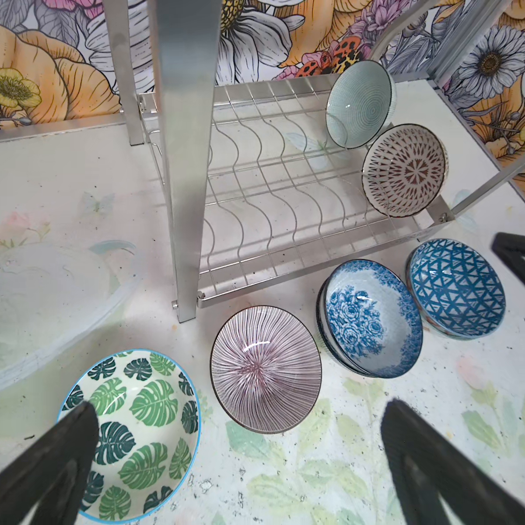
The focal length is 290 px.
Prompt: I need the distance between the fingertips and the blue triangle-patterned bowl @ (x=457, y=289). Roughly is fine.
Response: 420 mm

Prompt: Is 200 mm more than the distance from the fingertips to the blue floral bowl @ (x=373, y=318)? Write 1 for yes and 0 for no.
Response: 0

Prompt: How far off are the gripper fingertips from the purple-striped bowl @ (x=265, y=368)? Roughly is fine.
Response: 252 mm

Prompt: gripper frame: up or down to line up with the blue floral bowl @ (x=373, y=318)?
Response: down

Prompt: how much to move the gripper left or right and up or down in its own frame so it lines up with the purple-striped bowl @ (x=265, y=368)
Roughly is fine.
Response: 29 mm to the right, then 171 mm down

